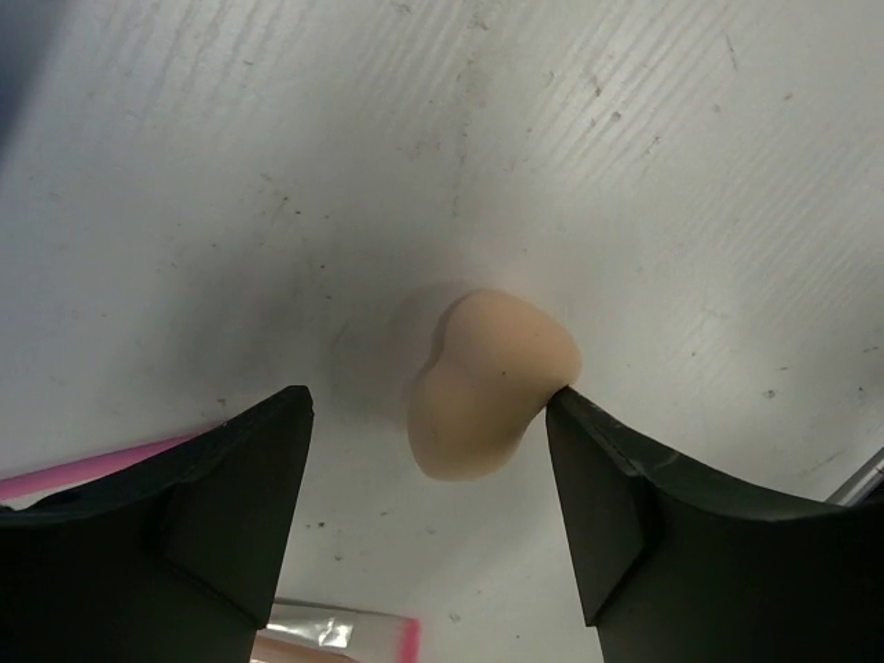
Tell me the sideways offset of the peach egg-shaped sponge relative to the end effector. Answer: 0.019 metres right
